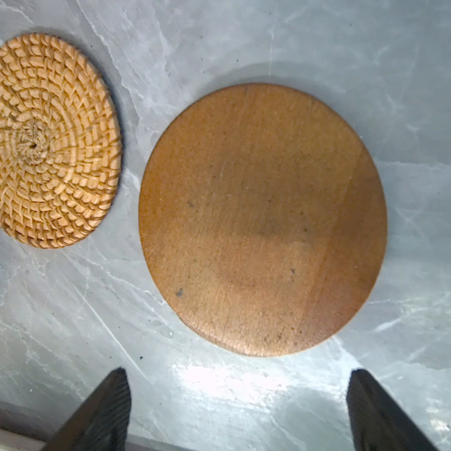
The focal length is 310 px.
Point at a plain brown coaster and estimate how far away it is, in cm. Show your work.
Position in the image: (262, 217)
Opposite edges: (262, 83), (262, 356)
Span in the image = 356 - 83 = 273 px
True span ~ 10.9 cm
Depth = focal length * true span / span in the image = 310 * 10.9 / 273 = 12.4 cm
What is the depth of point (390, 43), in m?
0.120
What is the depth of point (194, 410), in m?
0.167
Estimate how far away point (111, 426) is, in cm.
8.2
